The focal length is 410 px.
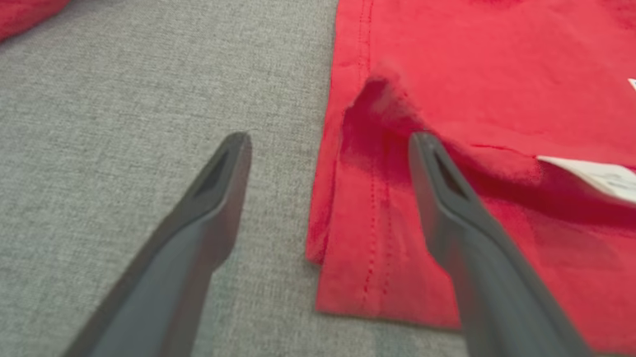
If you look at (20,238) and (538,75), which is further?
(538,75)

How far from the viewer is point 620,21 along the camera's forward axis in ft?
0.694

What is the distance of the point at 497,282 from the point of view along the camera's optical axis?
0.070 metres

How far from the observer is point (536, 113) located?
16.7 centimetres

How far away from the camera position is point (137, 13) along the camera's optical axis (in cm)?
17.3

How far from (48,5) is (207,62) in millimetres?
70

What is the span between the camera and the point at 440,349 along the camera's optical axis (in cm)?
11.9

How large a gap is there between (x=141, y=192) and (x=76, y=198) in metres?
0.019

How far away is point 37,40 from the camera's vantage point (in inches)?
6.21

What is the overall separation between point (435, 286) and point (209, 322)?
64 millimetres

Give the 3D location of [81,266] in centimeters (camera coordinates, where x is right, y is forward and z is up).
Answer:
(-6.7, 11.7, -2.5)

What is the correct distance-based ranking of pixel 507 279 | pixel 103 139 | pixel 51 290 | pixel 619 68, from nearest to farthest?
pixel 507 279 → pixel 51 290 → pixel 103 139 → pixel 619 68

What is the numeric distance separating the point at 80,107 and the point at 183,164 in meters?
0.046

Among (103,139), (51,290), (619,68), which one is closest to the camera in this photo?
(51,290)

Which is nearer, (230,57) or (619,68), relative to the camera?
(230,57)

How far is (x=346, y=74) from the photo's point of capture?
0.158 m

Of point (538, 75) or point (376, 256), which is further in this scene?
point (538, 75)

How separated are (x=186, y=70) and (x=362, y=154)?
0.079 m

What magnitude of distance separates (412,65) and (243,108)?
76mm

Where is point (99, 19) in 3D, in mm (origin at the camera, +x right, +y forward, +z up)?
(-97, 169, 70)

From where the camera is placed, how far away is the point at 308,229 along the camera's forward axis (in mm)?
130

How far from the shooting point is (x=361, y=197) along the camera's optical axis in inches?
5.17

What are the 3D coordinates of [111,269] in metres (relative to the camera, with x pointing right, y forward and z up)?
(-0.059, 0.118, -0.026)
